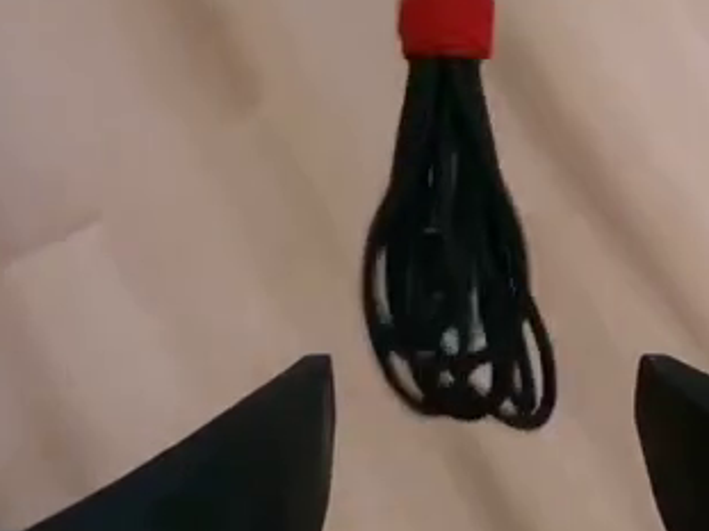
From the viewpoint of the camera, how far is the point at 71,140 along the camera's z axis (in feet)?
1.094

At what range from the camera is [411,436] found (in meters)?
0.324

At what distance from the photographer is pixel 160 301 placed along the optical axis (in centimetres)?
32.1

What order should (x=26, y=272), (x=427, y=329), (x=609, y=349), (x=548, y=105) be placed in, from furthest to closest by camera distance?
(x=548, y=105) → (x=609, y=349) → (x=26, y=272) → (x=427, y=329)

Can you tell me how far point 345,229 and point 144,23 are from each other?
0.135 meters

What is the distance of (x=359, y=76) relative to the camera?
1.208 ft

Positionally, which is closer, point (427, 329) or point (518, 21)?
point (427, 329)

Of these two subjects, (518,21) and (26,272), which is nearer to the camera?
(26,272)

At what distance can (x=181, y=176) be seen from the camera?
0.338 metres

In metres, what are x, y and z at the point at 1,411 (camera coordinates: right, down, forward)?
(-0.135, 0.056, 0.299)

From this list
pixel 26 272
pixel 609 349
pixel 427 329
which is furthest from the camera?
pixel 609 349

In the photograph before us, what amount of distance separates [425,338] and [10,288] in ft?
0.711

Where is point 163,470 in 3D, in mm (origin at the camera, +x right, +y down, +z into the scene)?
(-18, 19, 72)

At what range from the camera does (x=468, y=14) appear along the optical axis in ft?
0.515

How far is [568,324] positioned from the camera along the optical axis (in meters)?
0.351

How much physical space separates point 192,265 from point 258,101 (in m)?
0.086

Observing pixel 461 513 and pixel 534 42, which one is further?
pixel 534 42

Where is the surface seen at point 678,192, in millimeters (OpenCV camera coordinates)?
(175, -39, 384)

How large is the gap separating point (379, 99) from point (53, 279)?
0.556 feet

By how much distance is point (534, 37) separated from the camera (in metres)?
0.394

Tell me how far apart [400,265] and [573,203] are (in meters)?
0.234

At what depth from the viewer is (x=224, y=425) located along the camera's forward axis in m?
0.081

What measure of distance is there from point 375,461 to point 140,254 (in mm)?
134
